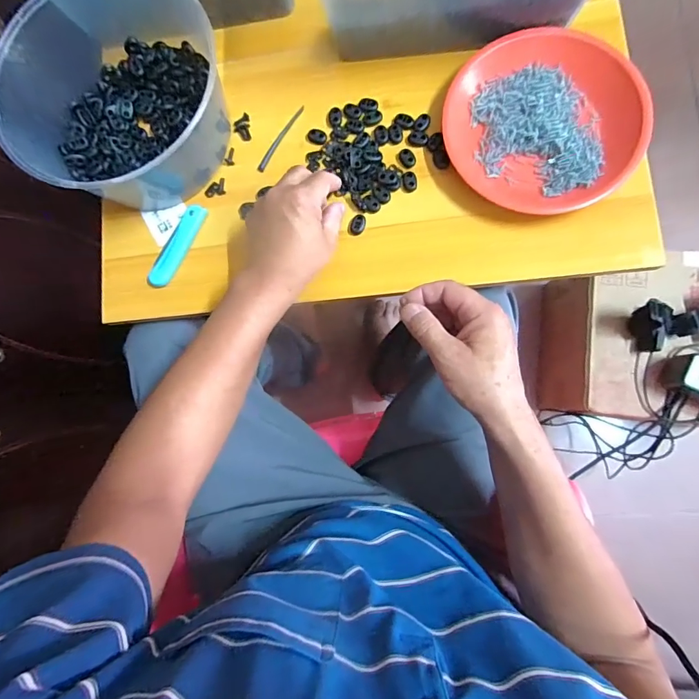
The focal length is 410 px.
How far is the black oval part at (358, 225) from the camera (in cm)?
44.3
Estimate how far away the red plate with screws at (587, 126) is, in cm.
42.2
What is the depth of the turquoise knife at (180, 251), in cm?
46.3
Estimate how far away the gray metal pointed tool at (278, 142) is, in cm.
46.5
